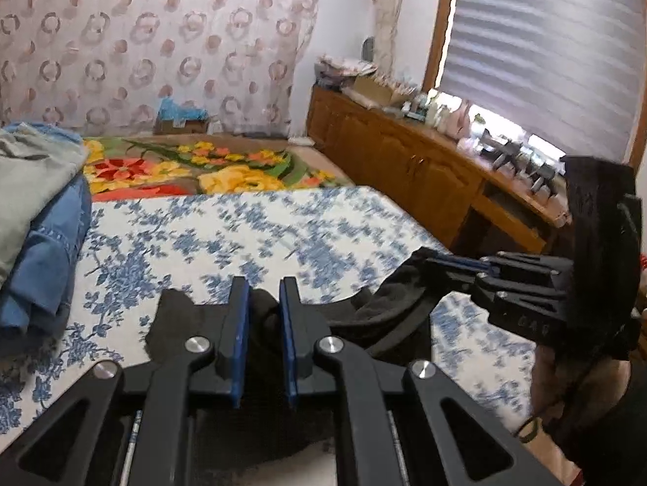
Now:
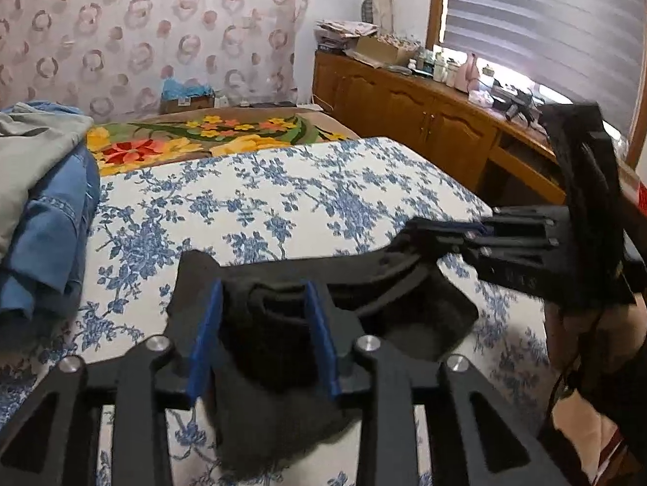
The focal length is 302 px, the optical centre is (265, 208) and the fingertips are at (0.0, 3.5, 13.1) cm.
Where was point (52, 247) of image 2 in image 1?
[47, 274]
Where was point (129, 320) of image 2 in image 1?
[111, 344]
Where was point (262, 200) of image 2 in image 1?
[240, 244]
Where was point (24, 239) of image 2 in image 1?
[24, 265]
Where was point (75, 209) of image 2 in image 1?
[70, 239]
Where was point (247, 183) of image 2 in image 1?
[228, 225]
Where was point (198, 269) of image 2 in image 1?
[176, 304]
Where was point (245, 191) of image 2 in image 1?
[225, 233]
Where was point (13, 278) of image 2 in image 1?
[12, 299]
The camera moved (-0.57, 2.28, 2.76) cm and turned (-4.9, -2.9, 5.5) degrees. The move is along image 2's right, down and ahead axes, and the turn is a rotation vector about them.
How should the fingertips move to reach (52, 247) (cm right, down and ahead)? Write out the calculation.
Same point in image 1: (47, 274)
Lens distortion: too large to triangulate
Depth ≈ 16.4 cm
Right of the camera ≈ -14.3 cm
Down from the camera ≈ 2.6 cm
Offset = (right, down, depth) - fingertips = (-14.3, 2.6, 16.4) - (0.0, 3.5, 13.1) = (-14.3, -0.9, 3.3) cm
Between the fingers? no
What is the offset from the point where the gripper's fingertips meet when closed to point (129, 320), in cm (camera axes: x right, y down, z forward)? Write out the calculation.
Same point in image 1: (111, 344)
Lens distortion: too large to triangulate
Depth ≈ 20.1 cm
Right of the camera ≈ -10.3 cm
Down from the camera ≈ 8.5 cm
Offset = (right, down, depth) - fingertips = (-10.3, 8.5, 20.1) - (0.0, 3.5, 13.1) = (-10.3, 5.0, 7.0) cm
Between the fingers? no
